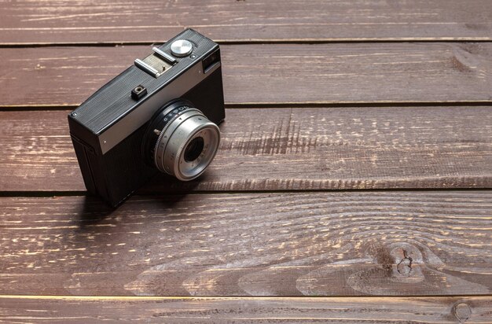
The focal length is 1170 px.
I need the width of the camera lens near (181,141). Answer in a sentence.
I'd say 4.7 cm.
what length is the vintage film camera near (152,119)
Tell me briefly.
Maybe 11.3 cm.
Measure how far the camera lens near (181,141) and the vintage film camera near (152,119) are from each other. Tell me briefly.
About 2.3 cm, straight-line.
